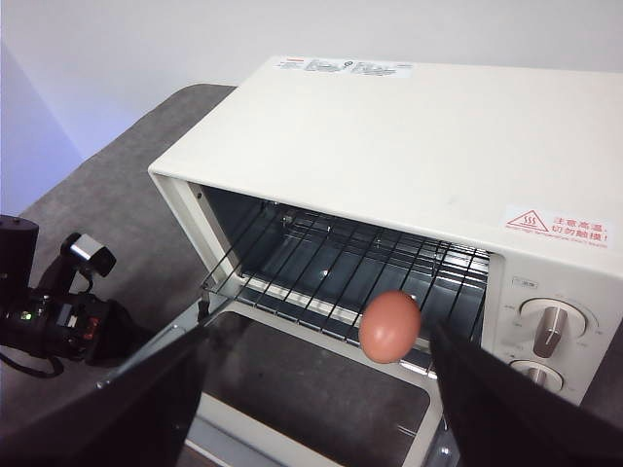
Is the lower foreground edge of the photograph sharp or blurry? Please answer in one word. Blurry
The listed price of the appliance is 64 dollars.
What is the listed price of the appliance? The listed price of the appliance is 64 dollars.
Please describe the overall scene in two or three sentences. A white toaster oven with its door open stands on a dark grey surface, and a reddish-brown, egg-shaped object is positioned at the front of its wire rack. Part of a black robotic device is visible at the left, and blurred dark gripper fingers appear in the foreground. The wall behind the appliance is pale.
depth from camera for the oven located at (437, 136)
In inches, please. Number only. 12.9
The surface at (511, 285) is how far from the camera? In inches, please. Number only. 10.3
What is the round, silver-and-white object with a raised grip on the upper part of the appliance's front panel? A control knob
